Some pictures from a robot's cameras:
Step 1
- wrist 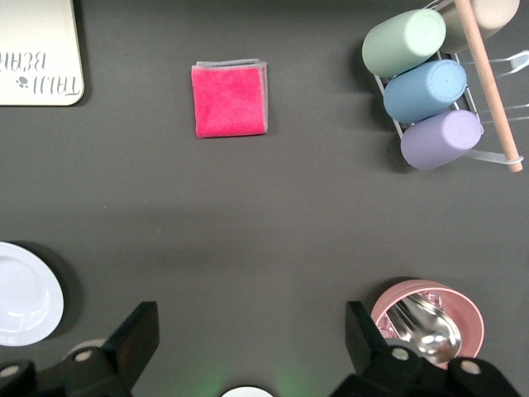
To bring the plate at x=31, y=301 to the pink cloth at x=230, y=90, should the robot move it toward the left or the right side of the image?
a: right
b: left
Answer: a
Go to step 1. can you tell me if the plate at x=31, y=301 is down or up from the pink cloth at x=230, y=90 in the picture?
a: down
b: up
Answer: a
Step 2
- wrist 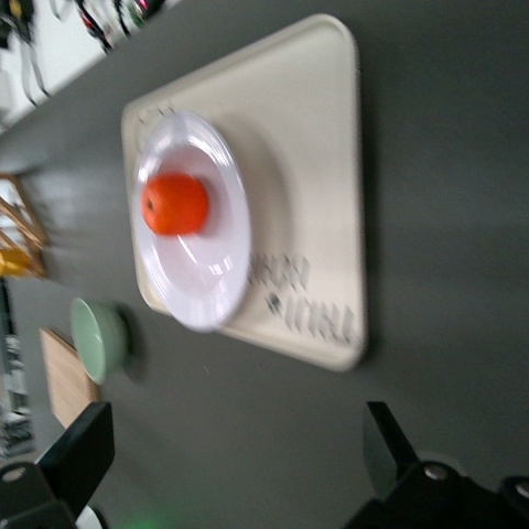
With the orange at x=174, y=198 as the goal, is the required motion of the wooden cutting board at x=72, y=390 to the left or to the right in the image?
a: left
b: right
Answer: b
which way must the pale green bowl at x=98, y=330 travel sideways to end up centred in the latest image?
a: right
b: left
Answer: a
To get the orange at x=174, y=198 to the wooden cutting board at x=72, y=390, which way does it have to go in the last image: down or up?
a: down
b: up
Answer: a
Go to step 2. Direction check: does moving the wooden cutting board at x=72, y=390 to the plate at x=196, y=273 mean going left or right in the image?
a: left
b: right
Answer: b
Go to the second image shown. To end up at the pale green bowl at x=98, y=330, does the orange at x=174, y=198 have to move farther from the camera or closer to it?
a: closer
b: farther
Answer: b
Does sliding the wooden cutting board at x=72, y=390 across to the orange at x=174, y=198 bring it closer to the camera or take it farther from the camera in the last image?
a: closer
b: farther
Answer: a
